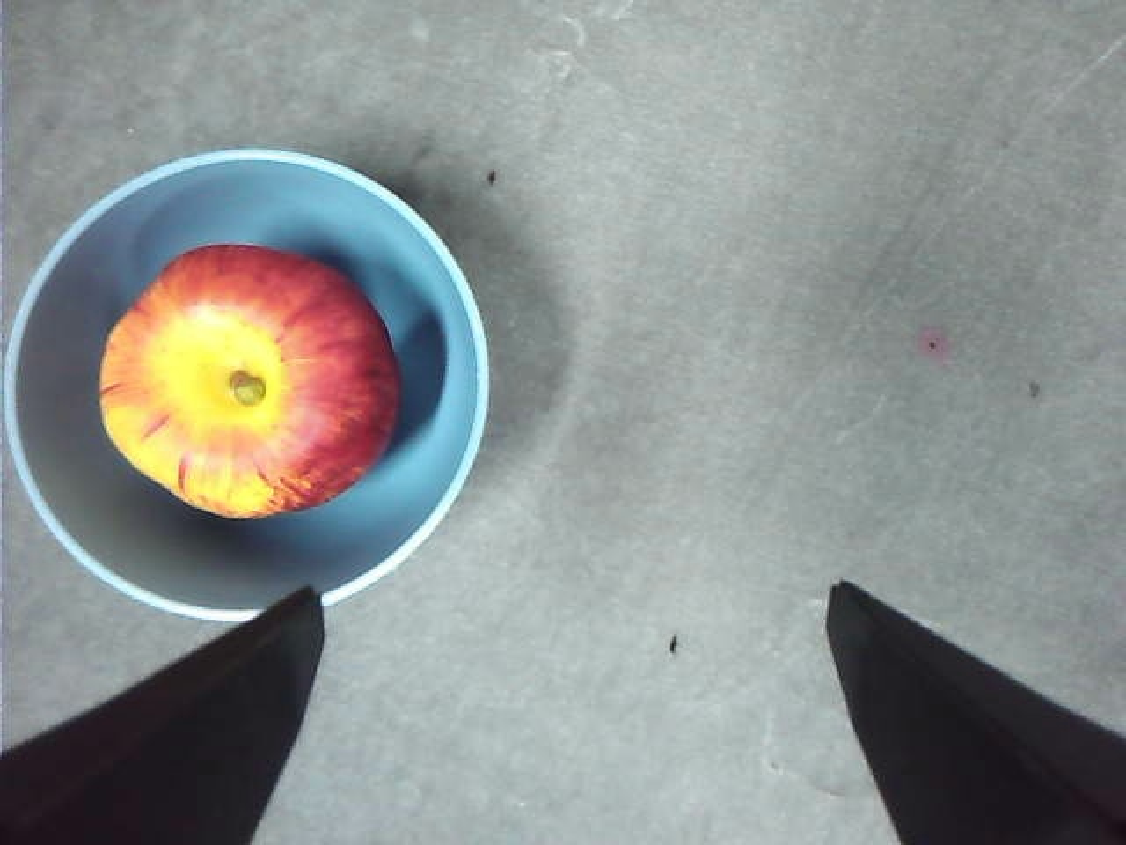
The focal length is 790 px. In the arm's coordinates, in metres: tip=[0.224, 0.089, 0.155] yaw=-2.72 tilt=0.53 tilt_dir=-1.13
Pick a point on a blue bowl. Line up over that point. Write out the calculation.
Blue bowl: pixel (430, 308)
Where the gripper would land: (580, 579)
Error right in the image ≈ -0.046 m
Error up in the image ≈ 0.079 m
Image right, in the arm's axes = (cos(yaw), sin(yaw)) = (cos(-2.72), sin(-2.72)) = (-0.912, -0.409)
Image up, in the arm's axes = (-sin(yaw), cos(yaw)) = (0.409, -0.912)
Move = error right * image right + error up * image up = -0.046 * (-0.912, -0.409) + 0.079 * (0.409, -0.912) = (0.074, -0.053) m
New position = tip + move = (0.224, 0.089) + (0.074, -0.053) = (0.298, 0.036) m
Length of the move = sqrt(0.074^2 + (-0.053)^2) = 0.091 m
Lined up to begin with (within 0.02 m)? 0.091 >= 0.02, so no
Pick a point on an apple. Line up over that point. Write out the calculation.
Apple: pixel (247, 379)
Where the gripper would land: (580, 579)
Error right in the image ≈ -0.083 m
Error up in the image ≈ 0.050 m
Image right, in the arm's axes = (cos(yaw), sin(yaw)) = (cos(-2.72), sin(-2.72)) = (-0.912, -0.409)
Image up, in the arm's axes = (-sin(yaw), cos(yaw)) = (0.409, -0.912)
Move = error right * image right + error up * image up = -0.083 * (-0.912, -0.409) + 0.050 * (0.409, -0.912) = (0.096, -0.012) m
New position = tip + move = (0.224, 0.089) + (0.096, -0.012) = (0.320, 0.077) m
Length of the move = sqrt(0.096^2 + (-0.012)^2) = 0.097 m
Lined up to begin with (within 0.02 m)? 0.097 >= 0.02, so no
